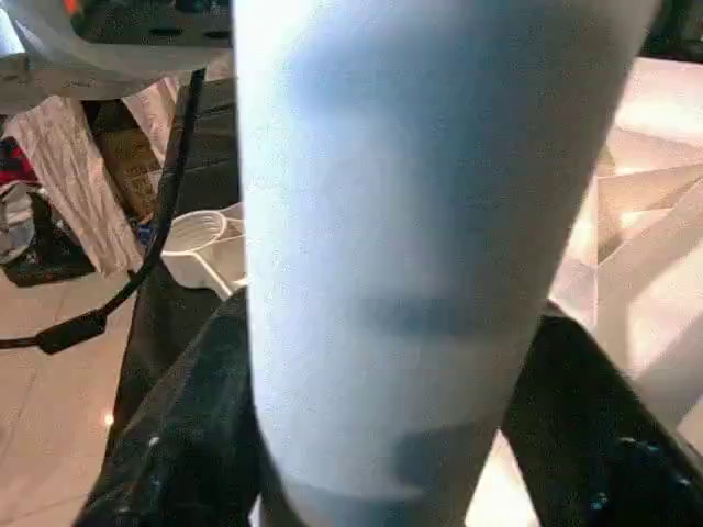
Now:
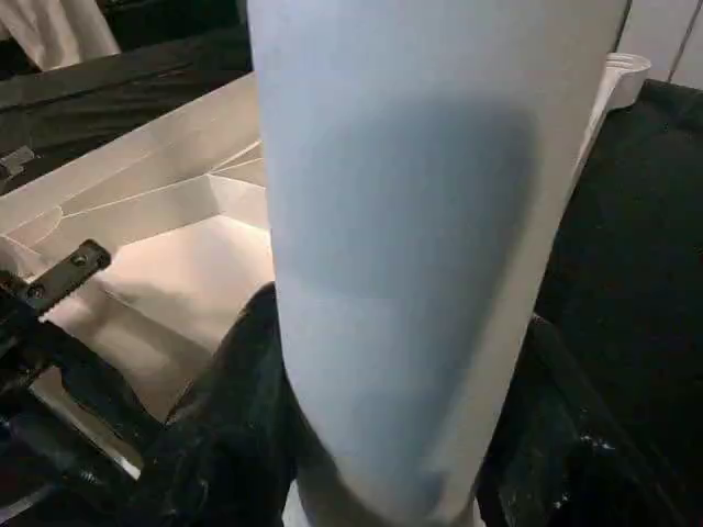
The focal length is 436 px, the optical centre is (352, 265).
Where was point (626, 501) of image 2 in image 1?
on the gripper
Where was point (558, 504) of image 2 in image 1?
on the gripper
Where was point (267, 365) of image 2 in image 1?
on the gripper
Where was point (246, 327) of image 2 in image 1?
on the gripper
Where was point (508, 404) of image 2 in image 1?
on the gripper
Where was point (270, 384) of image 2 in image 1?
on the gripper
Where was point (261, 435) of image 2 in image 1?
on the gripper
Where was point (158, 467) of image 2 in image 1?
on the gripper
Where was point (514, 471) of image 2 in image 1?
on the gripper
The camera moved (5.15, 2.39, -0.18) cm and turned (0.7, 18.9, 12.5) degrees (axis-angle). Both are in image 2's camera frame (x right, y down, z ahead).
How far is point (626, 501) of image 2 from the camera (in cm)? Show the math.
In image 1: it moves with the camera, so can't triangulate
Estimated depth ≈ 5.3 cm
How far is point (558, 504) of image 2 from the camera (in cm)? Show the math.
In image 1: it moves with the camera, so can't triangulate
Estimated depth ≈ 6.0 cm
